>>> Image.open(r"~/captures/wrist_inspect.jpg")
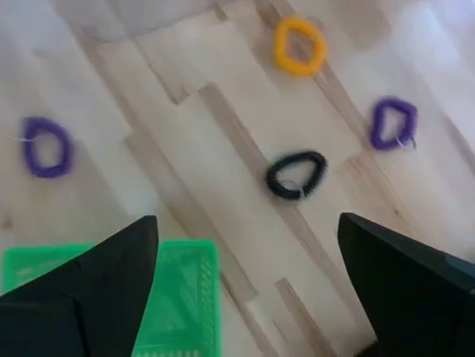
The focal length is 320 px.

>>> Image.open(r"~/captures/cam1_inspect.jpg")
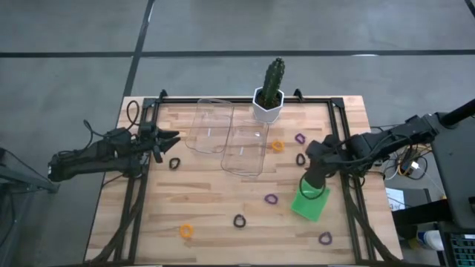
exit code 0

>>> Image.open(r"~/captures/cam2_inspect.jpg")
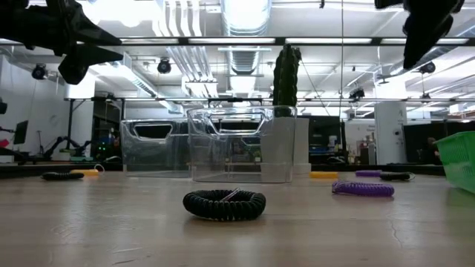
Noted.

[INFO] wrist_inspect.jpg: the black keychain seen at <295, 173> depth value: 11.7 in
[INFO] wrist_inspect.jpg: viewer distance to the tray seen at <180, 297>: 11.1 in
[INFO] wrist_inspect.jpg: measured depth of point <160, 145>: 11.3 in
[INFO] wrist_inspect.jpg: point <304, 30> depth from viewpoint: 11.9 in
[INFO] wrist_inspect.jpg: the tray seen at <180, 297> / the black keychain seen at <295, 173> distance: 5.9 in
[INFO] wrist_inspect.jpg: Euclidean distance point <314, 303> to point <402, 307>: 9.0 in
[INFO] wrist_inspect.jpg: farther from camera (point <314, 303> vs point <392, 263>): Point <314, 303>
